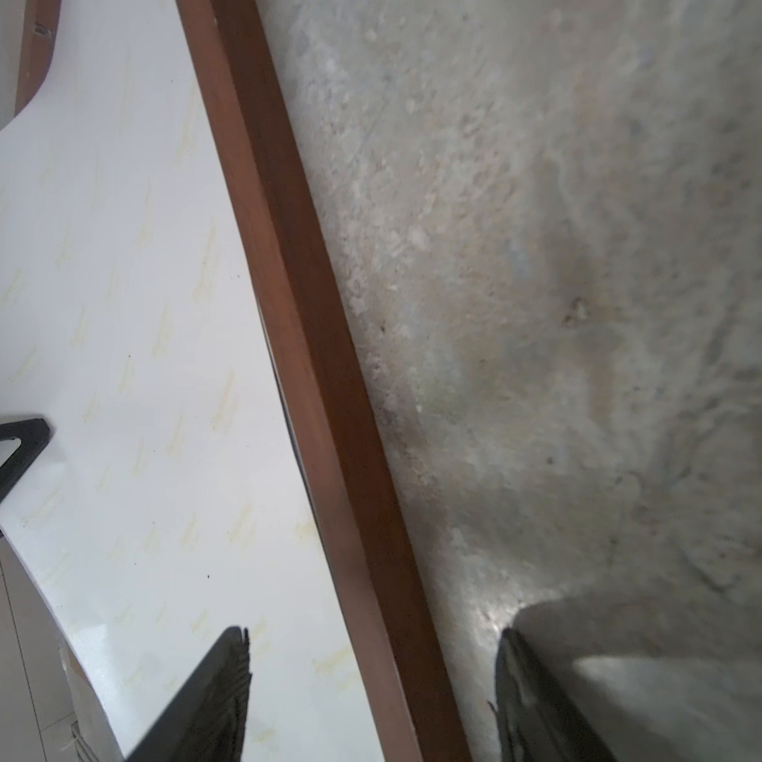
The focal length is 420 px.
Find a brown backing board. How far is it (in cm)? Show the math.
Pixel: (354, 501)
Edges: (281, 391), (359, 369)
Span in pixels = √((359 - 281)² + (391 - 369)²) = 81 px
True span ≈ 2.1 cm
Distance from the camera = focal length · true span / span in pixels = 420 · 2.1 / 81 = 10.9 cm
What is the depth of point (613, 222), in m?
0.07
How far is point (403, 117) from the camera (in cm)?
9.3
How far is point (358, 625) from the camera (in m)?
0.11
